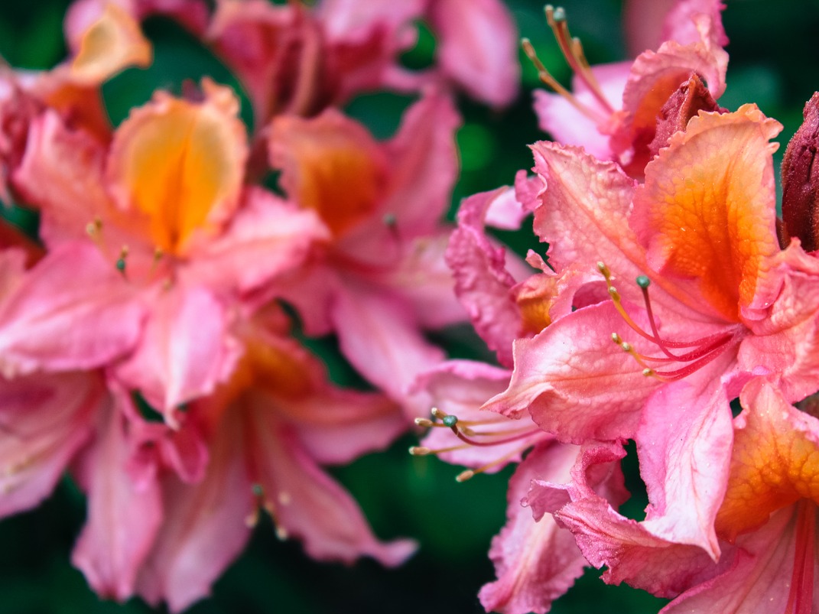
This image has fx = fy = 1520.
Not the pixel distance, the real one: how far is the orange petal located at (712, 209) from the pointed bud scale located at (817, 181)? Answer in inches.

0.6 in

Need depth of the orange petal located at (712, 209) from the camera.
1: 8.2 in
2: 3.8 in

1

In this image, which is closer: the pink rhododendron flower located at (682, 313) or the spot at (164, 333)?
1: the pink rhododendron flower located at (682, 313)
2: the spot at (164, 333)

1

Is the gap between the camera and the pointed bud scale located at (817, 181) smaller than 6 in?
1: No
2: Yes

1

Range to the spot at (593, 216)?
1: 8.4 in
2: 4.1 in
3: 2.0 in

1

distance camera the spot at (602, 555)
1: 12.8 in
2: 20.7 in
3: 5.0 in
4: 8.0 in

4

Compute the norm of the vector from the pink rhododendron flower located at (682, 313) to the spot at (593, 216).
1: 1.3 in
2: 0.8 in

2

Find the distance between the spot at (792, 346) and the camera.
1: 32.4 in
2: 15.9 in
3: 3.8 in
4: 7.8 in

4

